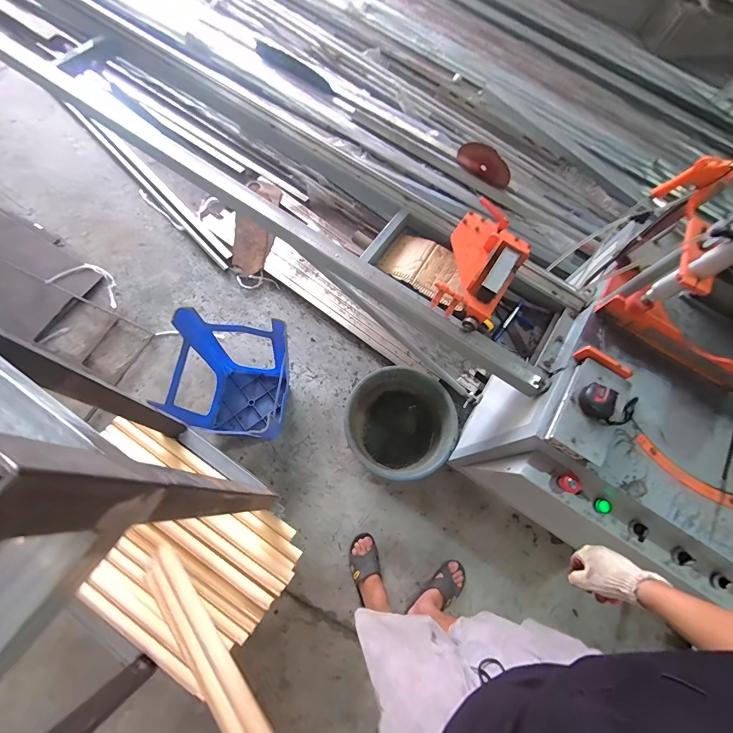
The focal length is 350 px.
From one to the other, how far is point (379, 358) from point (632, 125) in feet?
6.615

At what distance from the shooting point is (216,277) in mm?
1604

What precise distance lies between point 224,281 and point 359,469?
1.024m

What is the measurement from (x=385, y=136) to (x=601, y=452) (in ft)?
5.900

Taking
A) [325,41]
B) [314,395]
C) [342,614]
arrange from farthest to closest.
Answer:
[325,41], [314,395], [342,614]

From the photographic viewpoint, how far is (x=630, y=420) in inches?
29.79

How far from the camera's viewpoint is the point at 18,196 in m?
1.736

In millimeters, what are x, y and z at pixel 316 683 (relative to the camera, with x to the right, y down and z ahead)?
(-157, 1007, 1126)

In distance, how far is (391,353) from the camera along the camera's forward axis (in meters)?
1.498

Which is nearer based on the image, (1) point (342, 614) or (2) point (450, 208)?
(1) point (342, 614)

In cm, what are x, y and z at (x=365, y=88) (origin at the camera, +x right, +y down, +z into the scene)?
(-0.5, -156.5, 199.6)

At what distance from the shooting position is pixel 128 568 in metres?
0.796

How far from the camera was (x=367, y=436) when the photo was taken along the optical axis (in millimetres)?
1363

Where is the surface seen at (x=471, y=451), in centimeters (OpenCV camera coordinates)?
(31.1, 25.1, 104.7)

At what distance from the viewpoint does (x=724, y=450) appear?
0.776 metres

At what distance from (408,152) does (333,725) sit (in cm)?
233.6

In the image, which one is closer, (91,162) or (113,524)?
(113,524)

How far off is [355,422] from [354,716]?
0.914m

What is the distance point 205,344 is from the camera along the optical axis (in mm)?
1189

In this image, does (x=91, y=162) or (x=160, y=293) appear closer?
(x=160, y=293)

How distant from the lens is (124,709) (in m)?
1.085

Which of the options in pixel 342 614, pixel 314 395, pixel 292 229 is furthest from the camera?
pixel 314 395

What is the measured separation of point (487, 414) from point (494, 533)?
1.459 ft
